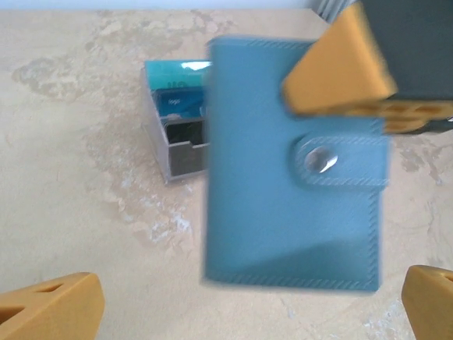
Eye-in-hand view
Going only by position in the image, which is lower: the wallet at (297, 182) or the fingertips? The fingertips
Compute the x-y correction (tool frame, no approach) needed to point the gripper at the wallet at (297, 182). 0.019 meters right / 0.014 meters up
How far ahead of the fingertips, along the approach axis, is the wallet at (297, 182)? Approximately 0.039 meters
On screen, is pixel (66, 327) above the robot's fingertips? No
